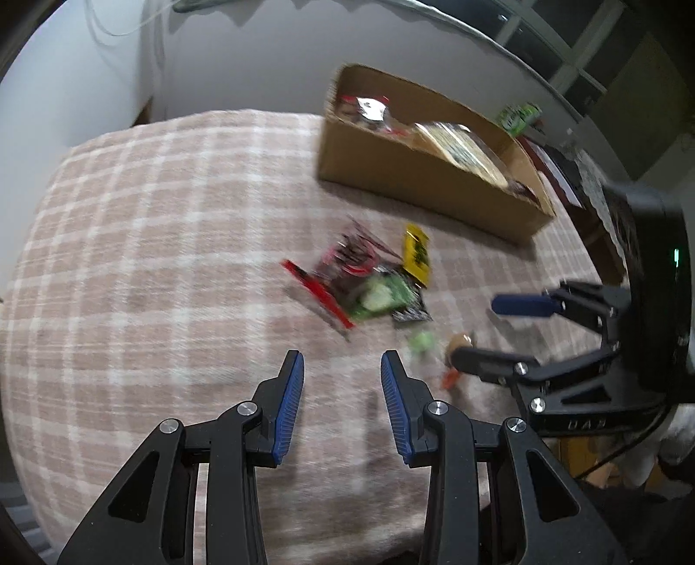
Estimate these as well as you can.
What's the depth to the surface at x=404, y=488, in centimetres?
approx. 13.1 cm
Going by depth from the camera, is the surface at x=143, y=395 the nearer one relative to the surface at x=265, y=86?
yes
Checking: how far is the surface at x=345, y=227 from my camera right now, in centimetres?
approx. 20.2 cm
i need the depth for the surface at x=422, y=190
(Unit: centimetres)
approx. 21.2 cm
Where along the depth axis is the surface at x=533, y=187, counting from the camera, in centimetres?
approx. 24.8 cm
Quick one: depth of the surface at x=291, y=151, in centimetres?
approx. 22.5 cm
